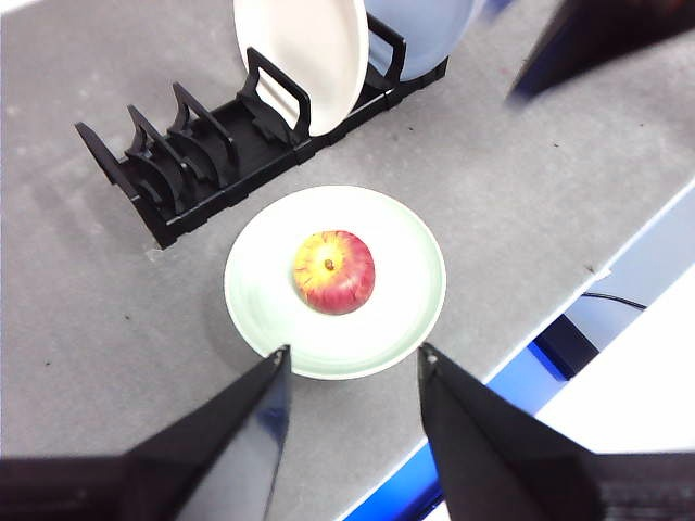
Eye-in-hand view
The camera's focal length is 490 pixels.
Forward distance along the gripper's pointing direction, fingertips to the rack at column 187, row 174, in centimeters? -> roughly 34.9 cm
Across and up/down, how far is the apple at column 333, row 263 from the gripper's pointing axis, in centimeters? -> left 1.9 cm; down 7.5 cm
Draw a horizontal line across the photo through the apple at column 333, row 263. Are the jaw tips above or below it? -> below
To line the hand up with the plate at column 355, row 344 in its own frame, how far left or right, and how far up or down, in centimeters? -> left 0.1 cm; down 15.1 cm
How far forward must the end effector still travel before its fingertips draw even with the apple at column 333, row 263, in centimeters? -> roughly 28.2 cm
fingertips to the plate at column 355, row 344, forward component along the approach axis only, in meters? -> roughly 0.278 m
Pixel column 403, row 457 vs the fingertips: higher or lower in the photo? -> lower
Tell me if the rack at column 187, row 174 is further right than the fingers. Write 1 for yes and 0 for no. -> 0
